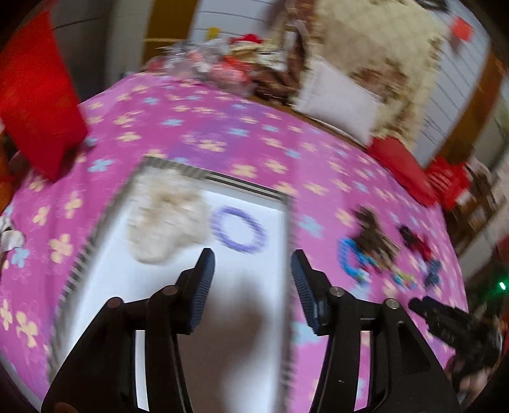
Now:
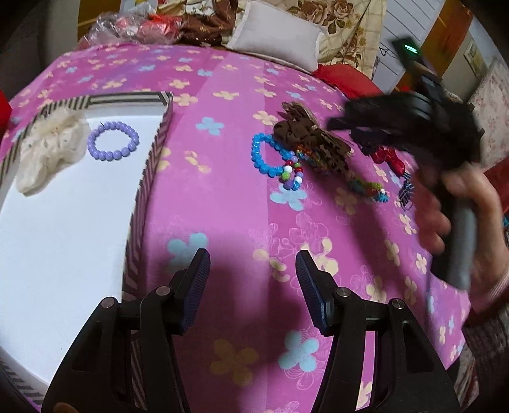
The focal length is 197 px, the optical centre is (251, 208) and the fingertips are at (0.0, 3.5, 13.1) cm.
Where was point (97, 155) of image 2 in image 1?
[224, 241]
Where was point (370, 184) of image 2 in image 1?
[406, 276]
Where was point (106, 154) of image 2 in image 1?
[235, 243]
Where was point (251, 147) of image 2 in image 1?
[340, 251]
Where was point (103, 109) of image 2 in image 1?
[220, 187]
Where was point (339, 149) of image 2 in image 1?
[392, 250]
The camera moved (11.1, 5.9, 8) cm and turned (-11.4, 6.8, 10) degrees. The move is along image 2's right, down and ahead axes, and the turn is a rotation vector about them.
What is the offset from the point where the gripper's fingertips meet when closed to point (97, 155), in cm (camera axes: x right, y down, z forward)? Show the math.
Same point in image 1: (224, 241)
Lens distortion: too large to triangulate
Depth ≈ 15.5 cm
Right of the camera ≈ -16.3 cm
Down from the camera ≈ -5.6 cm
From the fingertips = (right, down, depth) - fingertips = (-16.3, -5.6, 15.5) - (0.0, 3.5, 13.1) = (-16.3, -9.1, 2.4) cm
Is that point where the fingertips would close? no
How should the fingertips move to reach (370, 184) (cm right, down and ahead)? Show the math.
Same point in image 1: (406, 276)
Lens distortion: too large to triangulate
Depth ≈ 25.6 cm
Right of the camera ≈ 18.0 cm
Down from the camera ≈ -3.6 cm
From the fingertips = (right, down, depth) - fingertips = (18.0, -3.6, 25.6) - (0.0, 3.5, 13.1) = (18.0, -7.1, 12.5) cm
Is that point where the fingertips would close? no
